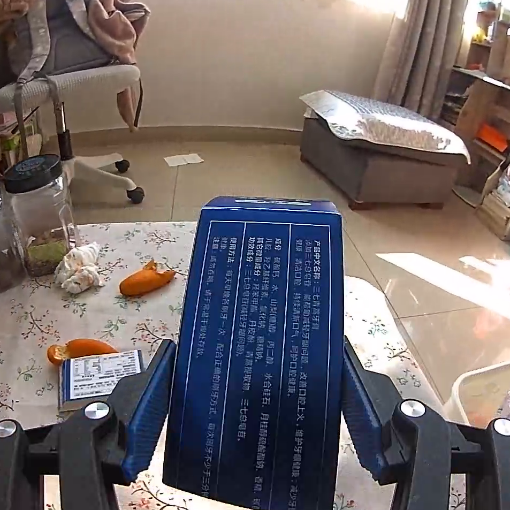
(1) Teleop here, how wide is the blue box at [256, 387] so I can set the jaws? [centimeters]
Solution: About 5 cm, judging by the image.
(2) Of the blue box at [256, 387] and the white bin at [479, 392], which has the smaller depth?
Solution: I'd say the blue box.
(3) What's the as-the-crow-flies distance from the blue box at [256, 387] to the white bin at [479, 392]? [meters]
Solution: Around 0.45 m, point to point.
